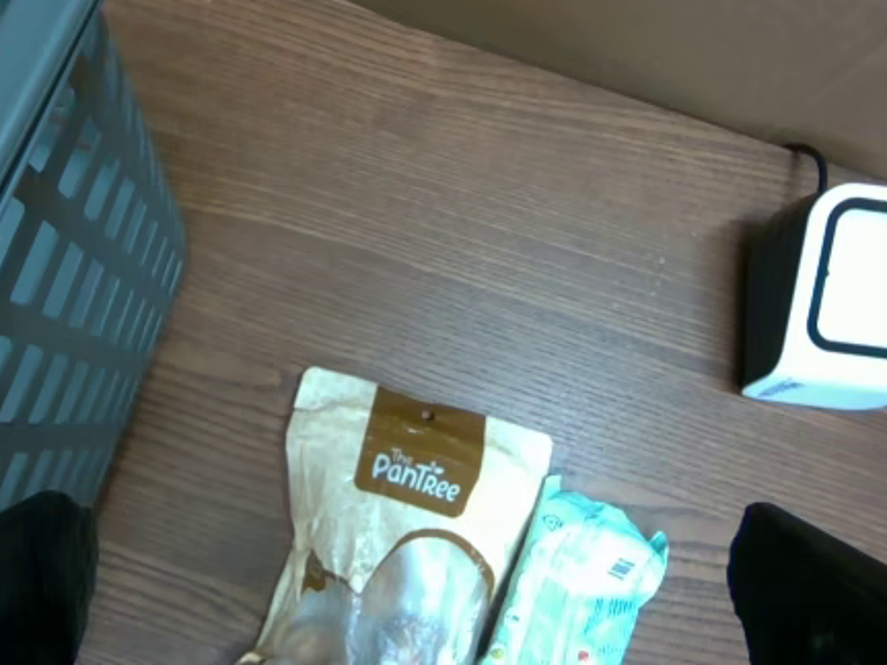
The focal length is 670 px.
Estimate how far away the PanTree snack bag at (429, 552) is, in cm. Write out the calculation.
True size ~ 12.2 cm
Edge pixels: (293, 518), (505, 571)
Size in pixels = sqrt((505 - 293)**2 + (571 - 518)**2) = 219 px
Depth = focal length * true size / size in pixels = 670 * 12.2 / 219 = 37.3 cm
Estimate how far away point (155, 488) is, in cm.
38.9
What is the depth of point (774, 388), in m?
0.389
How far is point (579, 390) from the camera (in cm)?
41.6
